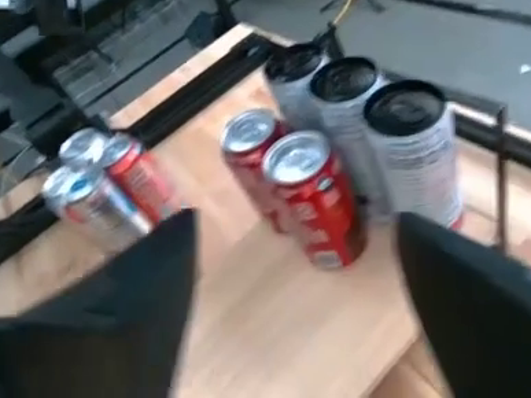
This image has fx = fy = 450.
1. If a crop box centered on the silver can near 409,111 were slid until it was centered on the red Coca-Cola can near 302,166, would it slide left or right?
1: left 2: right
1
2. If the picture were rotated 90 degrees to the right, would the red Coca-Cola can near 302,166 sit above or below the silver can near 409,111?
1: below 2: above
2
